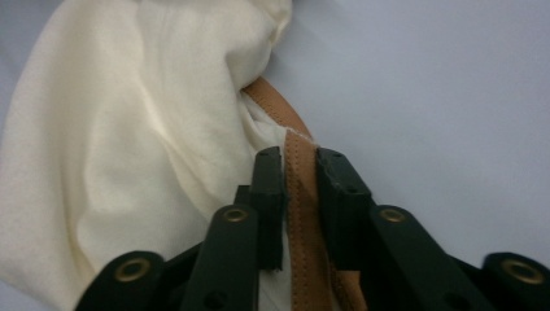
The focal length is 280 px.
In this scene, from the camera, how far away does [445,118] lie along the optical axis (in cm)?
12.8

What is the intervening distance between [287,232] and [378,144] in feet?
0.213

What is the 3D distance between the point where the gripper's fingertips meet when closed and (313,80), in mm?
48

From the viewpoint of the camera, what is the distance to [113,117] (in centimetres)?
10.6

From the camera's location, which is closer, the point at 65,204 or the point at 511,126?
the point at 65,204

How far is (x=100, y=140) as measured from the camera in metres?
0.102

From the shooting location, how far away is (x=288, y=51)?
140 millimetres

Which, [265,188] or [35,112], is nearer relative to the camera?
[265,188]

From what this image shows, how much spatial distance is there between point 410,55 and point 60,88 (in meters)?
0.154

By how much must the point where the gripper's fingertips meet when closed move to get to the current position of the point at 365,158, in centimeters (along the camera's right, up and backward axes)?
(3.0, 0.5, -0.9)

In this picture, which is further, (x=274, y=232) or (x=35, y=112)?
(x=35, y=112)

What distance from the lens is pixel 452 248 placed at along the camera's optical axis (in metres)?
0.110

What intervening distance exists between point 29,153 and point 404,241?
119 mm

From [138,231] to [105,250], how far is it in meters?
0.012

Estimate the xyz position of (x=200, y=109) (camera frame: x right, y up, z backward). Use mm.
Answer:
(-26, 16, -98)

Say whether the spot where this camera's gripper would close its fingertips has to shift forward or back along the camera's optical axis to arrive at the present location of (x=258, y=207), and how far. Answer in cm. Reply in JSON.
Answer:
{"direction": "back", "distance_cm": 4.0}

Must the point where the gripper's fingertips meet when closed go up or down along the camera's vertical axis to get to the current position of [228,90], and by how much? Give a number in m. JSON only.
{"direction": "up", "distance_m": 0.029}

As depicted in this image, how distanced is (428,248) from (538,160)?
0.355 ft

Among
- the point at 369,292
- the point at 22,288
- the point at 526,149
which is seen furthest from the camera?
the point at 526,149

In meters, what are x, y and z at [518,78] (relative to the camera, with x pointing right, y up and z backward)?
(0.117, 0.037, -0.135)

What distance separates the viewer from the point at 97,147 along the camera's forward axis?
101mm

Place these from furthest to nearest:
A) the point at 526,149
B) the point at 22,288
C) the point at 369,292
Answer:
1. the point at 526,149
2. the point at 22,288
3. the point at 369,292

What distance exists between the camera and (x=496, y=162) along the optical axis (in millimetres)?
121

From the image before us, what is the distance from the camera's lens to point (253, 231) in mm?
61

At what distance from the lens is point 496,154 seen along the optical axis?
12.2 cm

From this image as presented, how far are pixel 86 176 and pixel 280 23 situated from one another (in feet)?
0.346

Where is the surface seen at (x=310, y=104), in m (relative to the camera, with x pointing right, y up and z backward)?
(0.017, 0.023, -0.130)
